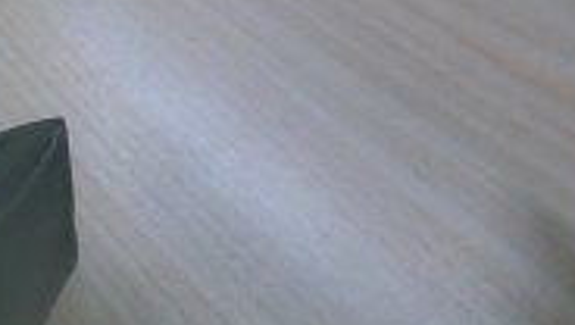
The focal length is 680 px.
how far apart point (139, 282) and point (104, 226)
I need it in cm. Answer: Approx. 1.2 cm.
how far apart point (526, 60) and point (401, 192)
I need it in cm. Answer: Approx. 3.7 cm.
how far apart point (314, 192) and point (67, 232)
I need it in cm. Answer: Approx. 4.6 cm.
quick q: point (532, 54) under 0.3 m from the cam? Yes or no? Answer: Yes.
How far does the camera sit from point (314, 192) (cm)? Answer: Approx. 12.4 cm.
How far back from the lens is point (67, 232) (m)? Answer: Approx. 0.096 m.
